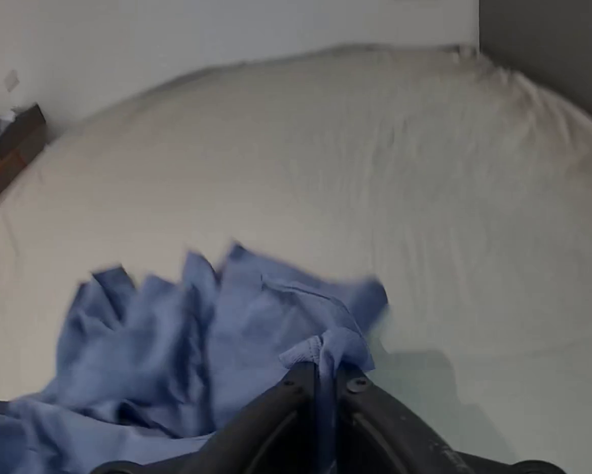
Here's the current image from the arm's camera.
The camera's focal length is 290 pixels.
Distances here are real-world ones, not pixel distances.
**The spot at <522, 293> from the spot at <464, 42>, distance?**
Best guess: 1.093 metres.

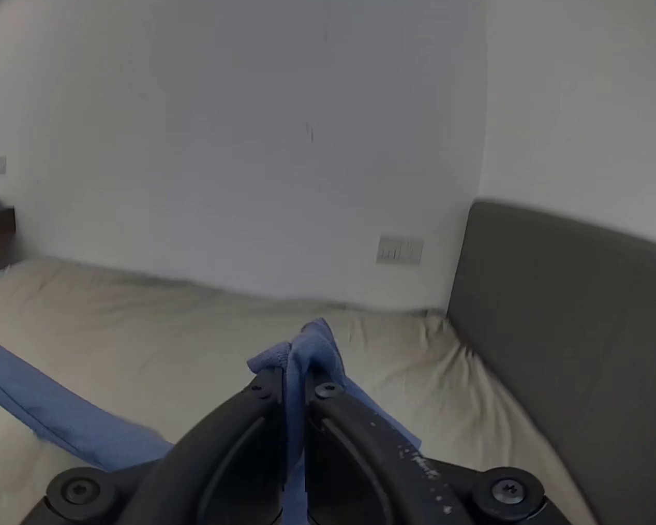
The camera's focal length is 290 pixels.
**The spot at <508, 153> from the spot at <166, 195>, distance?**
Best guess: 1.263 metres.

